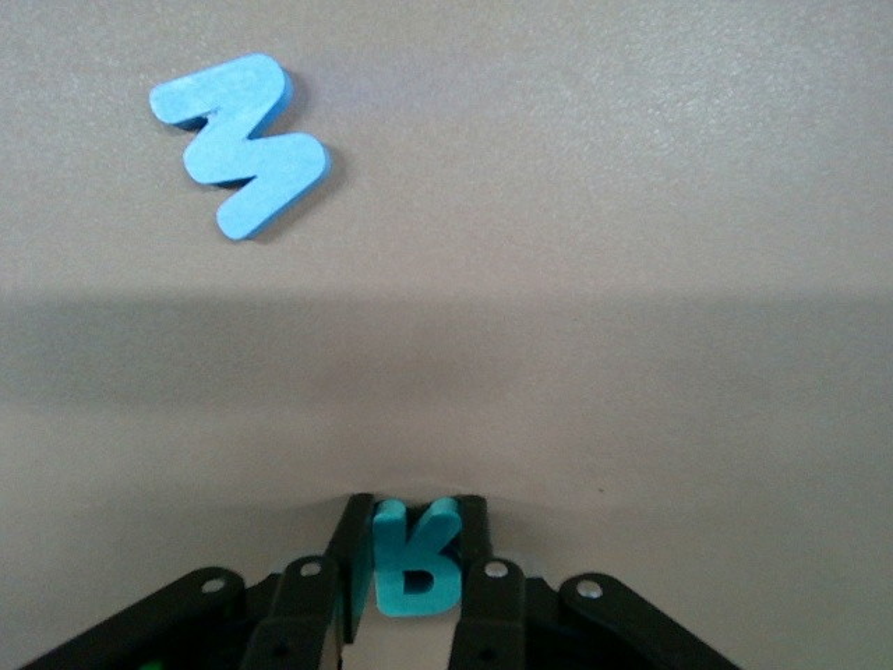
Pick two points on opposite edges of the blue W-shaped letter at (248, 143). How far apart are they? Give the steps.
True size ≈ 3.5 cm
Edge pixels: (206, 69), (285, 208)
Size in the image = √((285 − 206)² + (208 − 69)²) = 160 px
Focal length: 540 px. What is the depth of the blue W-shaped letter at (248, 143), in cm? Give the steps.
Distance = focal length × true size / size in the image = 540 × 3.5 / 160 = 11.8 cm
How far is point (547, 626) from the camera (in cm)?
10.7
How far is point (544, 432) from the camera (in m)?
0.15
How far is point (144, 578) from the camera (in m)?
0.16
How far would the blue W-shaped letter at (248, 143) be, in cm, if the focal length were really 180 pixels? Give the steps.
Distance = focal length × true size / size in the image = 180 × 3.5 / 160 = 3.9 cm
